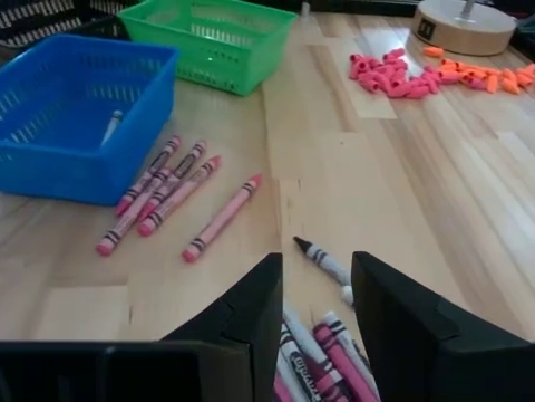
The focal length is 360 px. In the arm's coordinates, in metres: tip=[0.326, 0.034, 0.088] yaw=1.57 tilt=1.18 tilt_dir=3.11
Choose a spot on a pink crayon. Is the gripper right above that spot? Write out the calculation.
Pink crayon: at (224, 217)
Spot straight below the gripper: (294, 383)
Error right in the picture ≈ -0.048 m
Error up in the picture ≈ 0.106 m
Picture right, in the arm's axes = (cos(yaw), sin(yaw)) = (cos(1.57), sin(1.57)) = (0.001, 1.000)
Picture up, in the arm's axes = (-sin(yaw), cos(yaw)) = (-1.000, 0.001)
Move = error right * picture right + error up * picture up = -0.048 * (0.001, 1.000) + 0.106 * (-1.000, 0.001) = (-0.106, -0.048) m
Target = tip + move = (0.326, 0.034) + (-0.106, -0.048) = (0.220, -0.014) m
Length of the move = sqrt((-0.106)^2 + (-0.048)^2) = 0.116 m
Lined up (within 0.02 m)? 0.116 >= 0.02, so no
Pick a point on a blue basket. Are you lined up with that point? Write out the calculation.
Blue basket: at (20, 128)
Spot straight below the gripper: (294, 383)
Error right in the picture ≈ -0.210 m
Error up in the picture ≈ 0.170 m
Picture right, in the arm's axes = (cos(yaw), sin(yaw)) = (cos(1.57), sin(1.57)) = (0.001, 1.000)
Picture up, in the arm's axes = (-sin(yaw), cos(yaw)) = (-1.000, 0.001)
Move = error right * picture right + error up * picture up = -0.210 * (0.001, 1.000) + 0.170 * (-1.000, 0.001) = (-0.170, -0.210) m
Target = tip + move = (0.326, 0.034) + (-0.170, -0.210) = (0.156, -0.176) m
Length of the move = sqrt((-0.170)^2 + (-0.210)^2) = 0.270 m
Lined up (within 0.02 m)? 0.270 >= 0.02, so no
